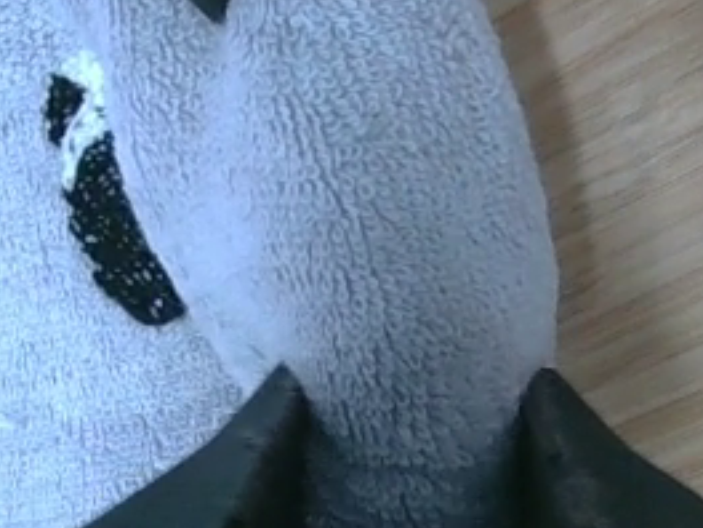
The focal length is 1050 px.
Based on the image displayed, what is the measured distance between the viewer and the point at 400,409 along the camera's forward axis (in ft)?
0.405

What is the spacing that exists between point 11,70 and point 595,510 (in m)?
0.124

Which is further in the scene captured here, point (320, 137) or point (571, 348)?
point (571, 348)

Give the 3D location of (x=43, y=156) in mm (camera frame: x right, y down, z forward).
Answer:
(-49, -17, 172)

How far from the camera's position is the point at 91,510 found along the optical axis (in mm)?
170

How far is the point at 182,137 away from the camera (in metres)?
0.139

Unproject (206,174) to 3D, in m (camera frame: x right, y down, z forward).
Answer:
(-0.018, -0.011, 0.134)

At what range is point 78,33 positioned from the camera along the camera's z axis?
16.5cm

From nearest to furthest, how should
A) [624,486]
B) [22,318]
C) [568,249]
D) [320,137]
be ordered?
[624,486] → [320,137] → [568,249] → [22,318]

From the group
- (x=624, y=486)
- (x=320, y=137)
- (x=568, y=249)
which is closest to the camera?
(x=624, y=486)

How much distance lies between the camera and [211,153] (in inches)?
5.24

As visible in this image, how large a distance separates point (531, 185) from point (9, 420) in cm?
9.9

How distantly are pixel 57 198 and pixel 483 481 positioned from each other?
0.280ft

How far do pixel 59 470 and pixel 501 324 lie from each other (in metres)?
0.085

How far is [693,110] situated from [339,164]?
2.15 inches

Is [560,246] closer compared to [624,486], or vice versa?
[624,486]

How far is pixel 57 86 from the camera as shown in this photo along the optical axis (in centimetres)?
17.0

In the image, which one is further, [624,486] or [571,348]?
[571,348]

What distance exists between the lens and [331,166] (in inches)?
4.73

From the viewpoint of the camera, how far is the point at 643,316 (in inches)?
5.77

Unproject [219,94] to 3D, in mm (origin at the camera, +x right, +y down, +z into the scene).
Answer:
(-16, -21, 131)

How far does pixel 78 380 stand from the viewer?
171 millimetres

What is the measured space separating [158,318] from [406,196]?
0.059 m
